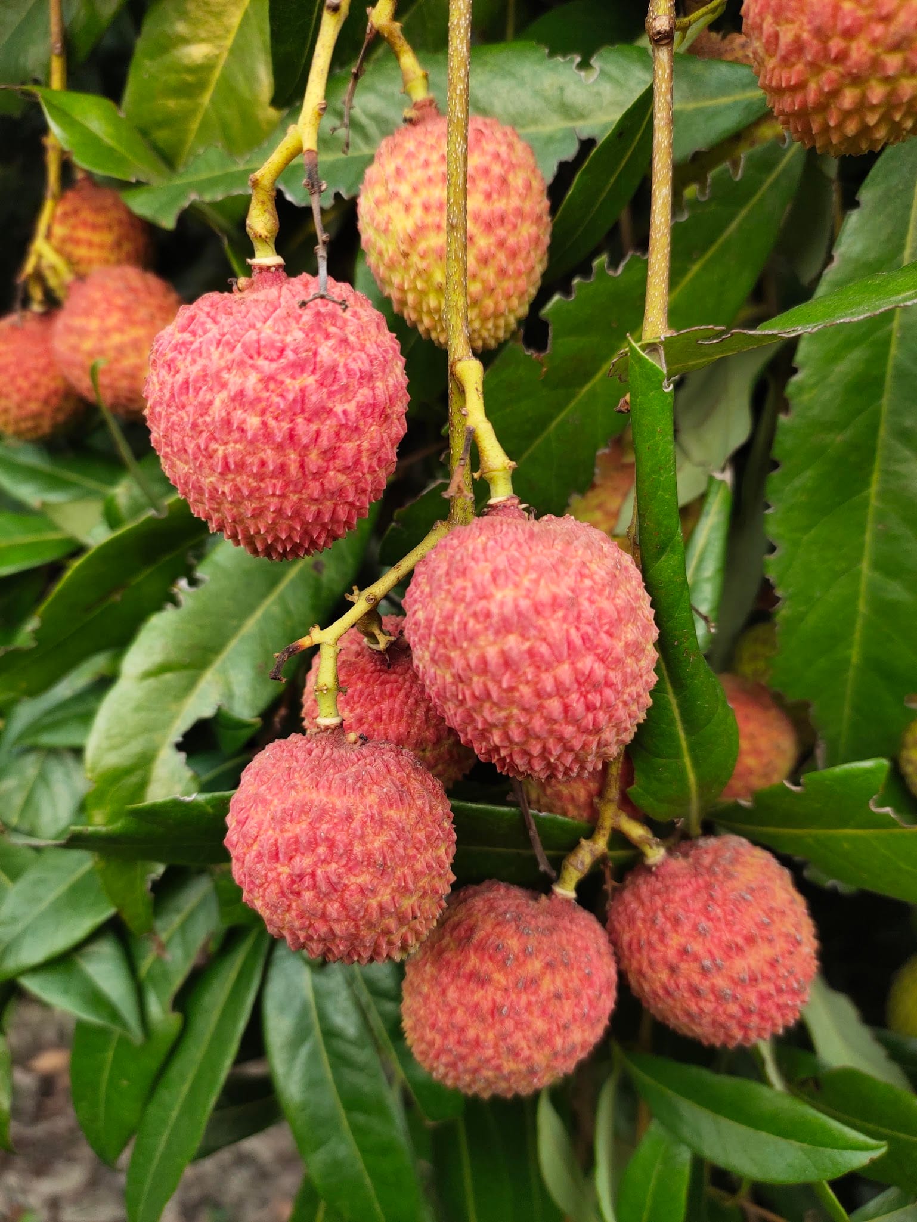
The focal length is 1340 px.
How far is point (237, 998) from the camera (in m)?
0.24
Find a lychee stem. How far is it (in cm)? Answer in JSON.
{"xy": [349, 622], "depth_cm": 16.5}
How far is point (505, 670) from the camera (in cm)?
15.0
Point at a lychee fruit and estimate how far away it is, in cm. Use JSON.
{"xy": [279, 411], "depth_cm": 15.5}
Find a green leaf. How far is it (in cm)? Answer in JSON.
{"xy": [684, 676], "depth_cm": 17.3}
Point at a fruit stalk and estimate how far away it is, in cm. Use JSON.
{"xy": [604, 834], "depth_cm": 19.1}
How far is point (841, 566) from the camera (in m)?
0.20
